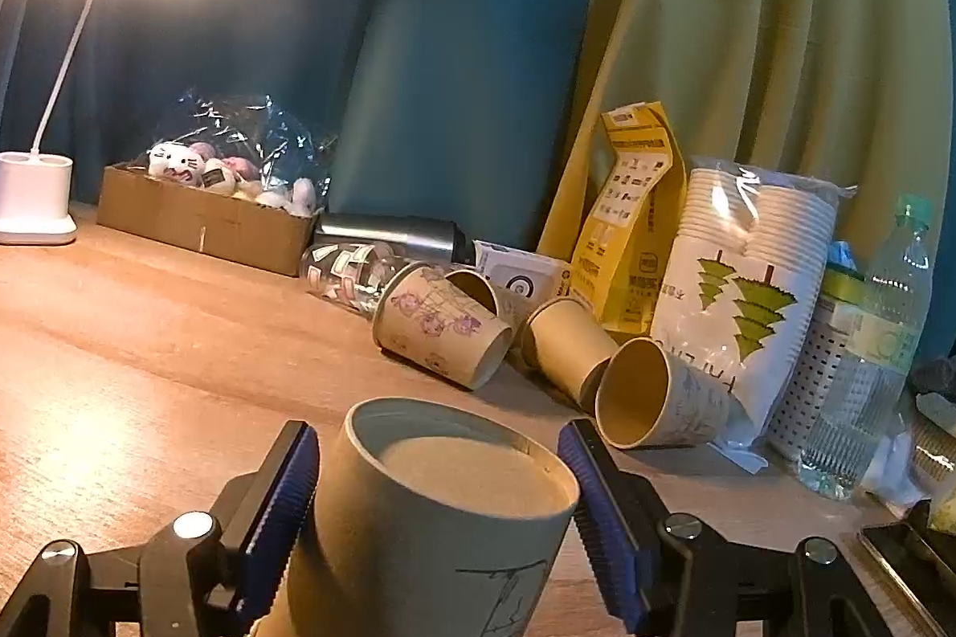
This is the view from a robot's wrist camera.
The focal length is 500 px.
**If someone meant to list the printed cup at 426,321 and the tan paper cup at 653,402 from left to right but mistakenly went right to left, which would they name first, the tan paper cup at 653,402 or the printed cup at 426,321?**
the tan paper cup

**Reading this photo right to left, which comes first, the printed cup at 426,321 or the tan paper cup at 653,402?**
the tan paper cup

